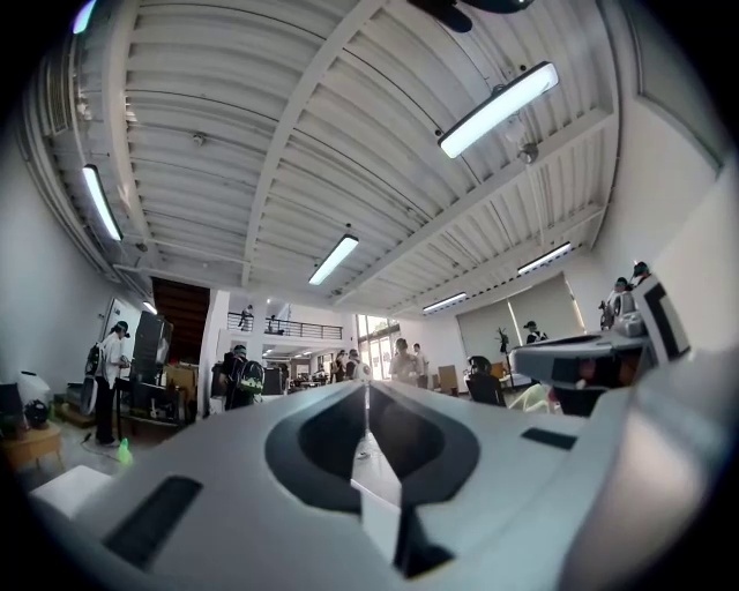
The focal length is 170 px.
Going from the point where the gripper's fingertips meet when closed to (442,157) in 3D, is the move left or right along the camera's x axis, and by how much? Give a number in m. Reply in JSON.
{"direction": "right", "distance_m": 0.717}

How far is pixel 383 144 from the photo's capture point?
1.221 metres

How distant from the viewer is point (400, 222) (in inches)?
82.22

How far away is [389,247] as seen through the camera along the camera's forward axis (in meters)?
2.532

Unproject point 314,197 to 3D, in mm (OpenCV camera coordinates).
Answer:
(-543, -1028, 1648)

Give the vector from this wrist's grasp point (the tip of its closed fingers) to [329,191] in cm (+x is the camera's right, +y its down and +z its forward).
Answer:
(-38.3, -112.4, 149.2)

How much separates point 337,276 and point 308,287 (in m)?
0.746

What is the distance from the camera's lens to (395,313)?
4720mm

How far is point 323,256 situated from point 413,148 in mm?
1863

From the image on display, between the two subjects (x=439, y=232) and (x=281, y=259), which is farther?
(x=281, y=259)

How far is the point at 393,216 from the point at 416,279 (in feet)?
6.053

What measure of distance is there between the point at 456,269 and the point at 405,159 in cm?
257.5

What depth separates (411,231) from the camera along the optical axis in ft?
7.388

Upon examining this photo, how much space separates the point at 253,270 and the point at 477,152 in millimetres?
3470

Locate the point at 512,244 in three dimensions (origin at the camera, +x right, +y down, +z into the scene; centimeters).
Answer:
(270.6, -95.9, 261.1)

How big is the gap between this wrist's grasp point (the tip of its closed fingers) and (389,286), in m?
3.675

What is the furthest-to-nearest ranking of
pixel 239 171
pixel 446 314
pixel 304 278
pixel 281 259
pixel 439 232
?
pixel 446 314 > pixel 304 278 > pixel 281 259 > pixel 439 232 > pixel 239 171

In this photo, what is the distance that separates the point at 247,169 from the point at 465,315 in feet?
19.369

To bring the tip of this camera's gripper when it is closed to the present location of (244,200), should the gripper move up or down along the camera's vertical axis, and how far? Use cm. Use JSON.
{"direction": "up", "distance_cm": 107.2}

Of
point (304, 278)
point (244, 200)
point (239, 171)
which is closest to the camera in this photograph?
point (239, 171)

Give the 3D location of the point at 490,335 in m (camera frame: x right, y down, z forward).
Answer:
(3.598, 1.160, 4.378)

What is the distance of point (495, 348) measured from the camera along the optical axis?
419.9 cm

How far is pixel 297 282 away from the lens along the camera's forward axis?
319.5 centimetres

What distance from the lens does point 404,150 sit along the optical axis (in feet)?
4.176

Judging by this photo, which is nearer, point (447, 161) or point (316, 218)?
point (447, 161)

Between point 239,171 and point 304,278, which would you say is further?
point 304,278

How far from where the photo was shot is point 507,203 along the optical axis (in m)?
1.801
